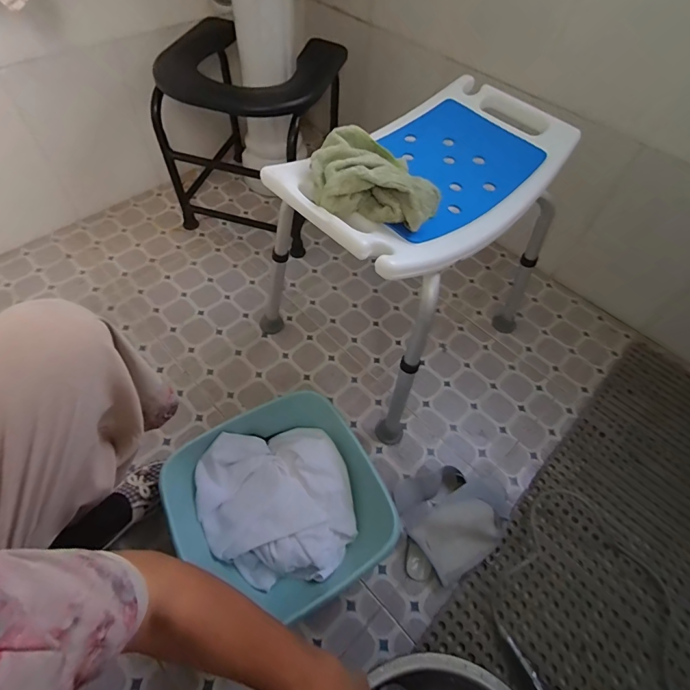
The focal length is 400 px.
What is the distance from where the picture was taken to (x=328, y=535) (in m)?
0.700

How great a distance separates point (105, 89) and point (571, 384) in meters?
1.352

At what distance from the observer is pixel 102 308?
0.974m

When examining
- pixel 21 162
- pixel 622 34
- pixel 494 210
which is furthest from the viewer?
pixel 21 162

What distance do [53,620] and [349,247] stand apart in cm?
43.1

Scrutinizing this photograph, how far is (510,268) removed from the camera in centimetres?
114.1

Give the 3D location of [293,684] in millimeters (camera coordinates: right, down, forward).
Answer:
(-49, 323, 383)

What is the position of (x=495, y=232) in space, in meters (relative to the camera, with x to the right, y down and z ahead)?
(0.230, -0.172, 0.615)

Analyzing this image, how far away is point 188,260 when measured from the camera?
105.8cm

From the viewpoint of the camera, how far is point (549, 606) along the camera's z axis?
0.697 metres

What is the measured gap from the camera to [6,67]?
0.845 metres

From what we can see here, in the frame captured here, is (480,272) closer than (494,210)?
No

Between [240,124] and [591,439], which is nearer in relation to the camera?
[591,439]

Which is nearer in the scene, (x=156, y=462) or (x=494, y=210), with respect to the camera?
(x=494, y=210)

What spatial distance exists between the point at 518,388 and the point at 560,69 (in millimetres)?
675

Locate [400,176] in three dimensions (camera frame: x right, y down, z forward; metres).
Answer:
(0.072, -0.218, 0.521)

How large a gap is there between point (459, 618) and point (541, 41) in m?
1.105

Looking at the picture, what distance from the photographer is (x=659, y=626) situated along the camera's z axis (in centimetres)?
68.6

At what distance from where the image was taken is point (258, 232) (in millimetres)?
1109

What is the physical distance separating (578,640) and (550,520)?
0.187 metres

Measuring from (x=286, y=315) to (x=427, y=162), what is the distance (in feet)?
1.577

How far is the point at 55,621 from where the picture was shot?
0.729 ft

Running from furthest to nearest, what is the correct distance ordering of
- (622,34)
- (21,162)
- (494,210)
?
(21,162) → (622,34) → (494,210)
